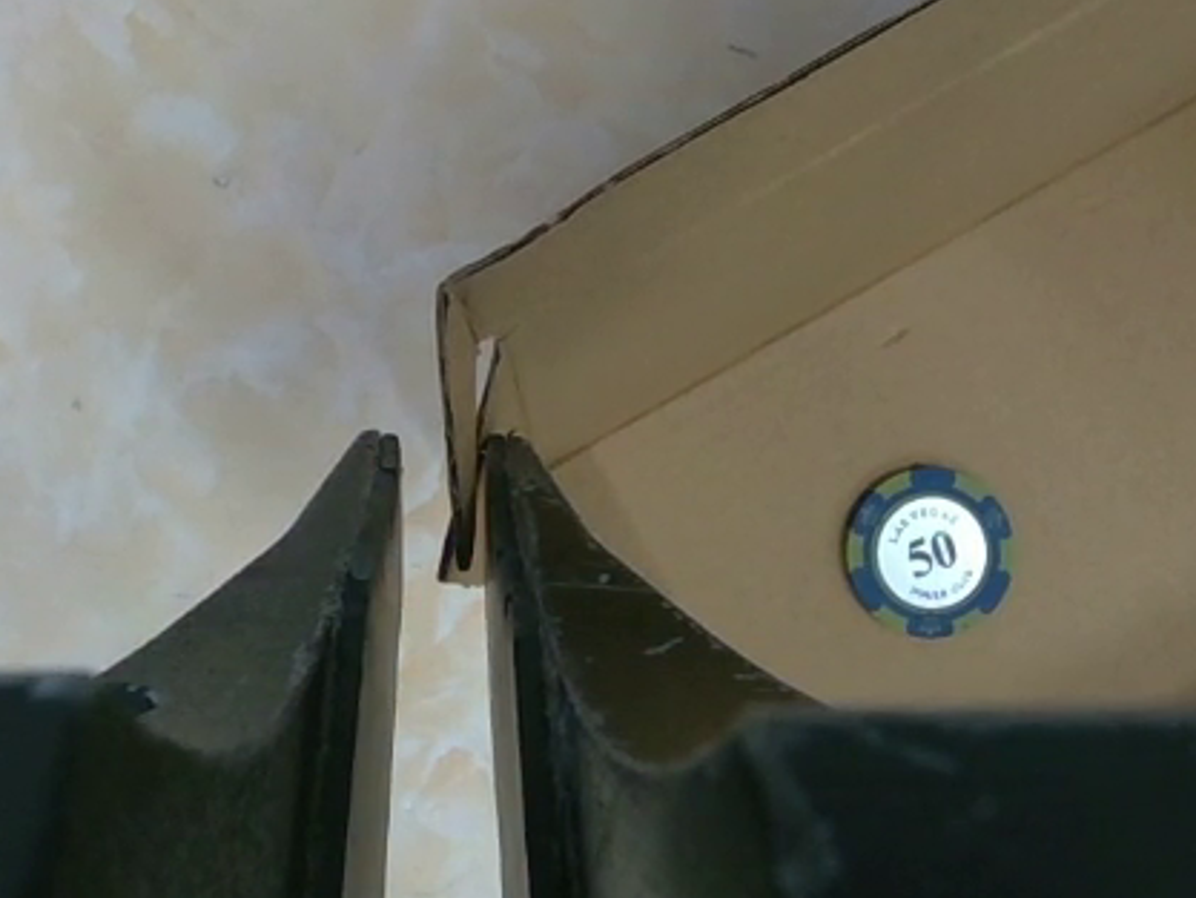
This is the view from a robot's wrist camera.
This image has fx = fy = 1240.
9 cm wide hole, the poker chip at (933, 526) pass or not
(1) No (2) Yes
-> (2) Yes
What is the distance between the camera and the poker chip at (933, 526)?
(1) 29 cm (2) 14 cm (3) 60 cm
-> (1) 29 cm
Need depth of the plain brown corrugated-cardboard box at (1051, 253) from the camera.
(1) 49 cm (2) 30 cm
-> (2) 30 cm
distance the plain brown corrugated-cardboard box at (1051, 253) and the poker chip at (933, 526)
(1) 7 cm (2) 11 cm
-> (1) 7 cm
